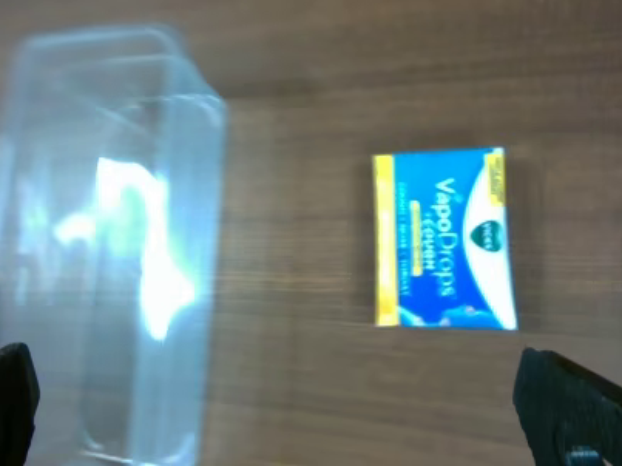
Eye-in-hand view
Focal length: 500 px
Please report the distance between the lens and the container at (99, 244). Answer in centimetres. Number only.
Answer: 41.8
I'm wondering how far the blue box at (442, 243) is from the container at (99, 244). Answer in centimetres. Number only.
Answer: 27.6
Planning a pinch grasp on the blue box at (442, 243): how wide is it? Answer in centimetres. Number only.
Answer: 7.8
